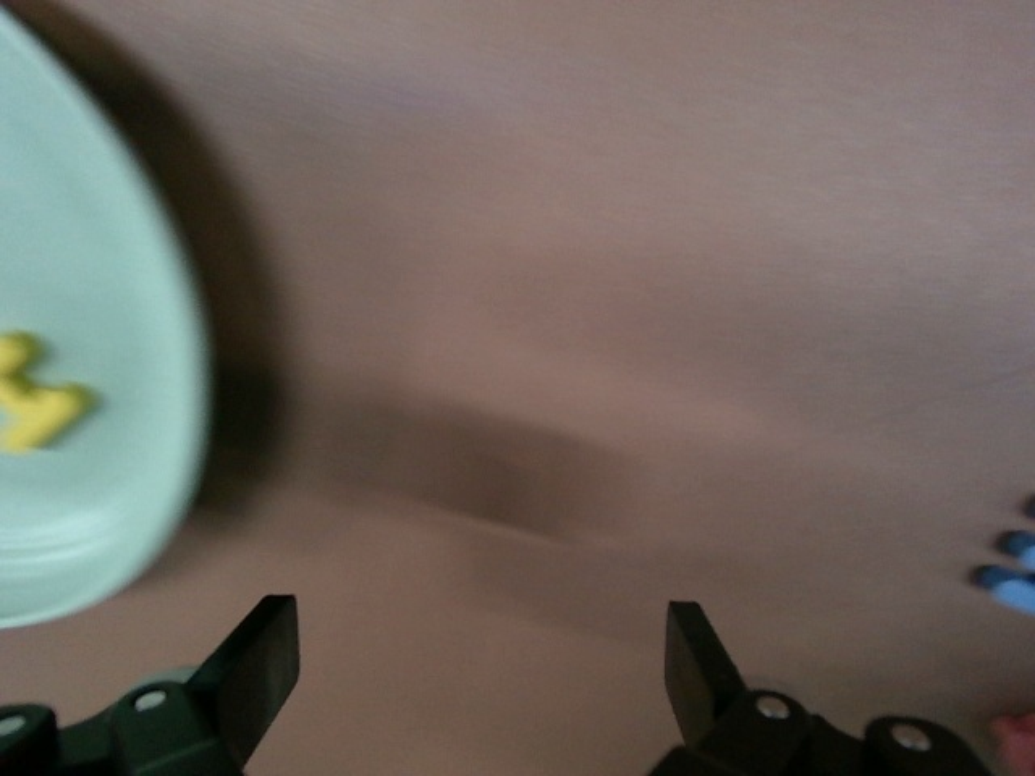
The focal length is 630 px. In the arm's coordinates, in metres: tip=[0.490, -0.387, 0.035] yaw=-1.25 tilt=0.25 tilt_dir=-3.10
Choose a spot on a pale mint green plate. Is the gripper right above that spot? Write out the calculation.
Pale mint green plate: at (94, 278)
Spot straight below the gripper: (500, 541)
Offset right in the image ≈ -0.115 m
Offset up in the image ≈ 0.088 m
Image right, in the arm's axes = (cos(yaw), sin(yaw)) = (cos(-1.25), sin(-1.25)) = (0.315, -0.949)
Image up, in the arm's axes = (-sin(yaw), cos(yaw)) = (0.949, 0.315)
Move = offset right × image right + offset up × image up = -0.115 × (0.315, -0.949) + 0.088 × (0.949, 0.315) = (0.047, 0.137) m
New position = tip + move = (0.490, -0.387) + (0.047, 0.137) = (0.537, -0.250) m
Length of the move = √(0.047² + 0.137²) = 0.145 m
Lined up (within 0.02 m)? 0.145 ≥ 0.02, so no
